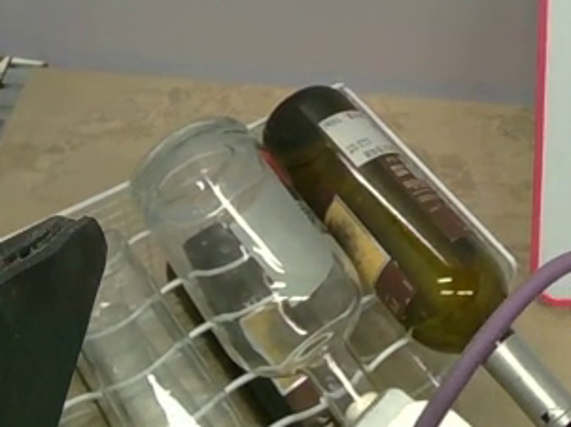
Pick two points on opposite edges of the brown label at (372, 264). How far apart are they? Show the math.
True span: about 8.1 cm
Edges: (328, 212), (407, 306)
Apparent span = sqrt((407 - 328)^2 + (306 - 212)^2) = 123 px
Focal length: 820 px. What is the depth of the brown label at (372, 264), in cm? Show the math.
Depth = focal length * true span / apparent span = 820 * 8.1 / 123 = 54.0 cm
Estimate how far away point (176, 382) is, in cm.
49.2
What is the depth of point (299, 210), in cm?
51.2
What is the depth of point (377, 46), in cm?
80.9
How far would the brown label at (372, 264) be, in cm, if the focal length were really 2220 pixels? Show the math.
Depth = focal length * true span / apparent span = 2220 * 8.1 / 123 = 146.2 cm
